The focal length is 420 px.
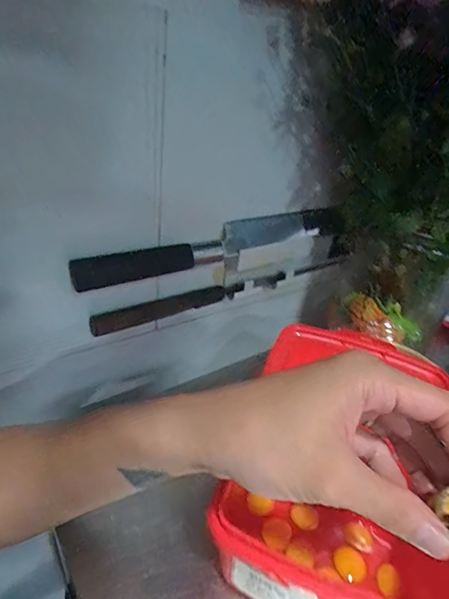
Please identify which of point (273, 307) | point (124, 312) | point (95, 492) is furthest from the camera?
point (273, 307)

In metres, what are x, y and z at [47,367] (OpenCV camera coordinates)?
(-0.170, 0.065, 0.398)

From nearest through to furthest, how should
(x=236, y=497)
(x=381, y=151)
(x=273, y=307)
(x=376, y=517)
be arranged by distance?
(x=376, y=517) → (x=236, y=497) → (x=381, y=151) → (x=273, y=307)

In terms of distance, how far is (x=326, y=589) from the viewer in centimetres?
23.7

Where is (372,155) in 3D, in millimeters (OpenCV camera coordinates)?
(160, -155, 447)

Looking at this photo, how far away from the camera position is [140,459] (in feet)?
0.733

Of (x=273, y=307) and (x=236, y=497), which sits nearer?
(x=236, y=497)

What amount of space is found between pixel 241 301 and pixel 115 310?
0.146 m

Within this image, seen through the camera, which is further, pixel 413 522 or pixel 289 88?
pixel 289 88

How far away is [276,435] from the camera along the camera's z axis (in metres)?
0.190

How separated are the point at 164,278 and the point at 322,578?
0.259m

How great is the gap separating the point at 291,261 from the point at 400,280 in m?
0.119

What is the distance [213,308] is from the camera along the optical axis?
0.458 meters

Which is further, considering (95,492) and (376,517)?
(95,492)

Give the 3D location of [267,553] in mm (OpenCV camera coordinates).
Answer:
(26, 150, 245)

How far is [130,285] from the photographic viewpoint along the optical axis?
37.1 cm

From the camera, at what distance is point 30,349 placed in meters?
0.375

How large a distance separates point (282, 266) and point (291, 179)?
9.4 cm

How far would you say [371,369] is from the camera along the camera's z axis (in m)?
0.206

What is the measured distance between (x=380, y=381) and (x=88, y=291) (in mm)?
248

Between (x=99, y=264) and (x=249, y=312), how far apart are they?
0.678 ft

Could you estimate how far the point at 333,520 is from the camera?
0.342 m

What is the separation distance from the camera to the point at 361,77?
392 millimetres
